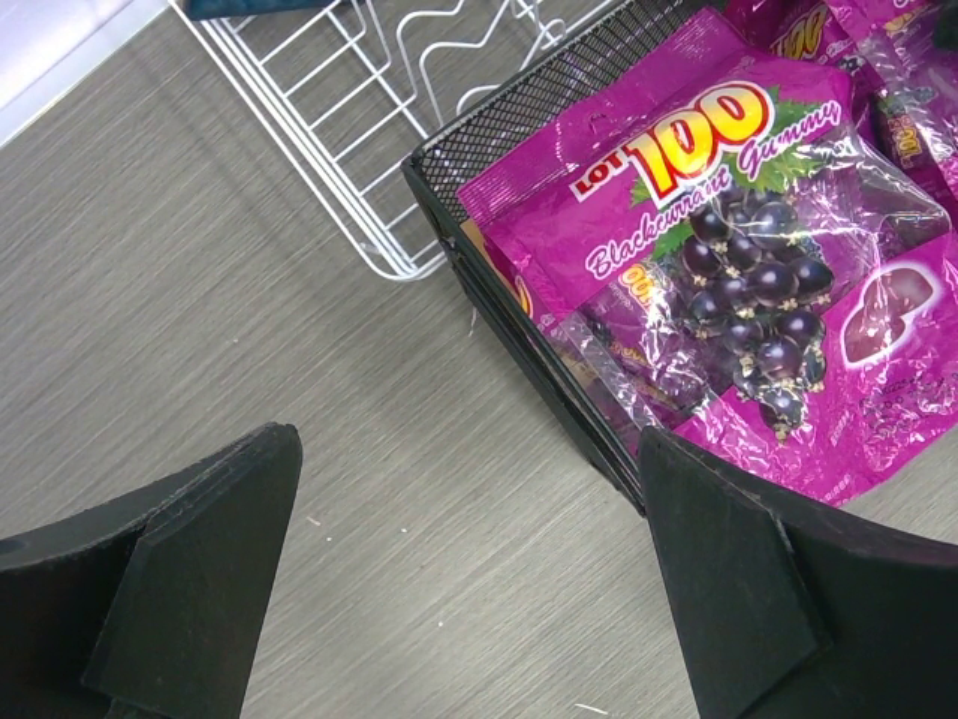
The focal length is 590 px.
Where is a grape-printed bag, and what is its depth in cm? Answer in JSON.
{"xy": [723, 250], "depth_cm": 17.7}
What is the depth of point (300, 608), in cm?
43.0
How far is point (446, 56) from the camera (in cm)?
42.1
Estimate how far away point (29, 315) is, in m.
0.439
